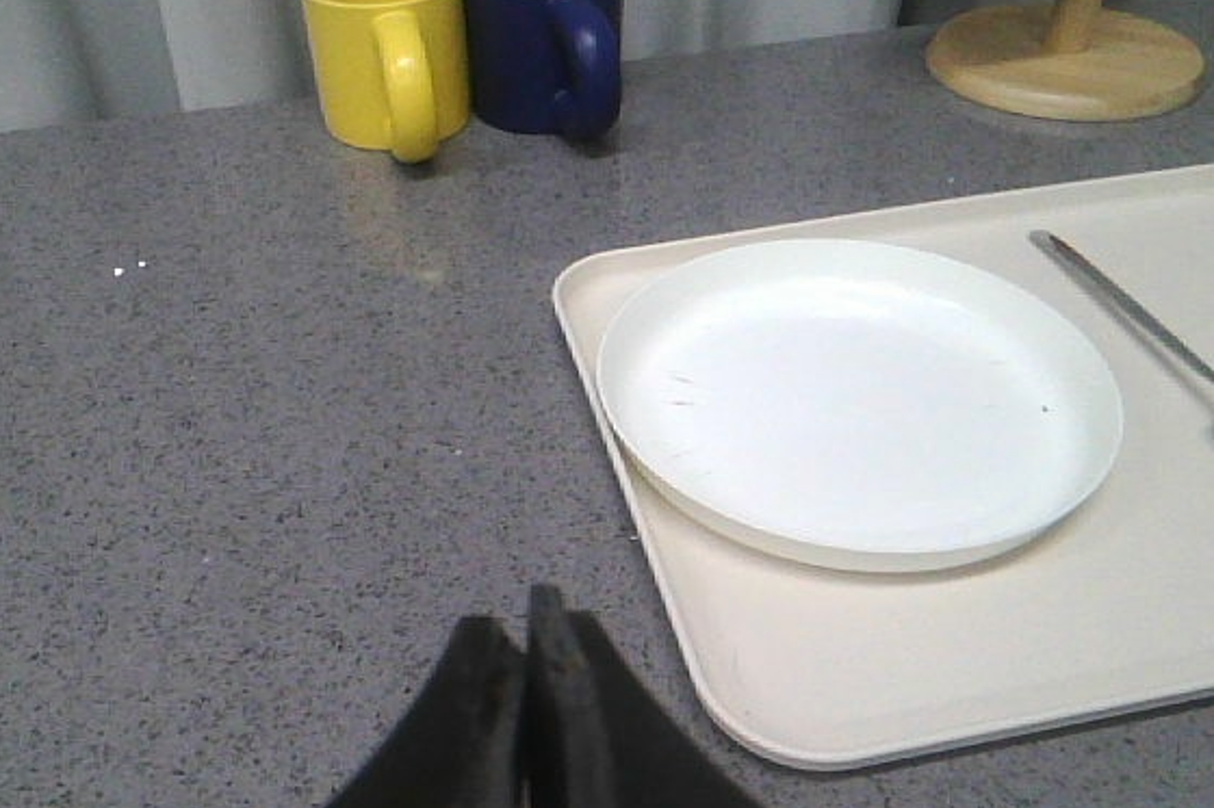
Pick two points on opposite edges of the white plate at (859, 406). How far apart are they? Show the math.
Real span: about 18.2 cm
Edge pixels: (603, 406), (1121, 406)
Span in pixels = 1121 - 603 = 518 px
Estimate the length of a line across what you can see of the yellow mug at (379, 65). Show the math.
Real span: about 8.2 cm
Edge pixels: (314, 70), (464, 60)
Span in pixels = sqrt((464 - 314)^2 + (70 - 60)^2) = 150 px
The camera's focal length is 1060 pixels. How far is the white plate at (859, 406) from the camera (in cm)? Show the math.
Distance = focal length * real span / span in pixels = 1060 * 18.2 / 518 = 37.2 cm
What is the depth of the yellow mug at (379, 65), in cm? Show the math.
Distance = focal length * real span / span in pixels = 1060 * 8.2 / 150 = 57.9 cm
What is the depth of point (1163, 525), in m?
0.35
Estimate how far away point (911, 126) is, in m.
0.58
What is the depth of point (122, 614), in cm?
34.9
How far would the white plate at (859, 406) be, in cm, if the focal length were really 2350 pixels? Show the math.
Distance = focal length * real span / span in pixels = 2350 * 18.2 / 518 = 82.6 cm
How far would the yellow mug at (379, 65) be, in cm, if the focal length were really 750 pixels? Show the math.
Distance = focal length * real span / span in pixels = 750 * 8.2 / 150 = 41.0 cm
